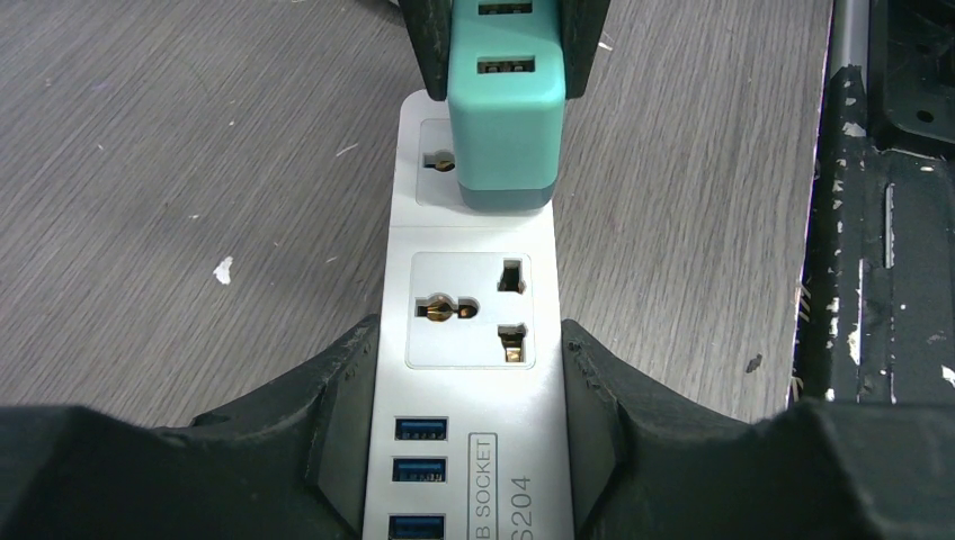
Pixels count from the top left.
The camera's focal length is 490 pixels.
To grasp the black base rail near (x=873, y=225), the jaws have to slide right.
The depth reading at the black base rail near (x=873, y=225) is 18.1cm.
